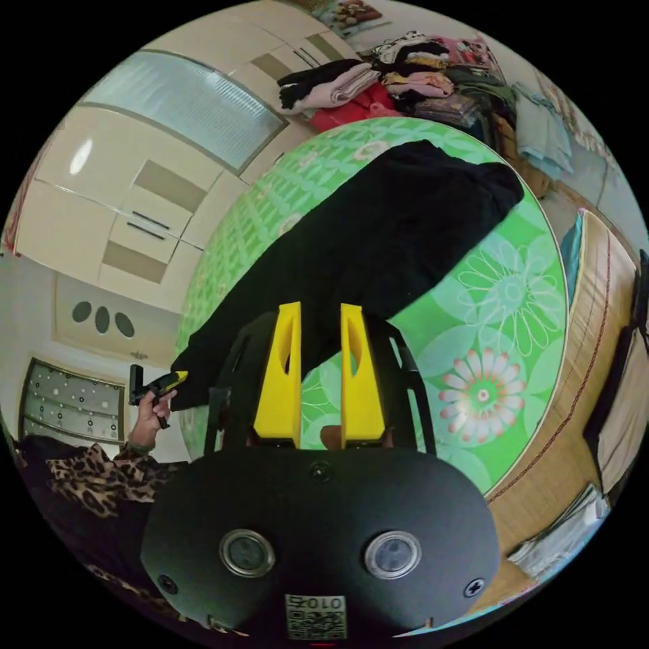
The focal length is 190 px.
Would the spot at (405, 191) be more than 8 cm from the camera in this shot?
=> Yes
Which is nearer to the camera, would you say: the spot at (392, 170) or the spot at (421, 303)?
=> That's the spot at (421, 303).
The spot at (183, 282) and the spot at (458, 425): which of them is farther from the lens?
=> The farther one is the spot at (183, 282).
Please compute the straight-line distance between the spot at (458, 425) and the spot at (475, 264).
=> 14.7 cm or so.
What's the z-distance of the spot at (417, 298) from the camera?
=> Estimated at 17.0 cm.
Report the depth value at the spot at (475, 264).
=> It's roughly 14.0 cm from the lens.
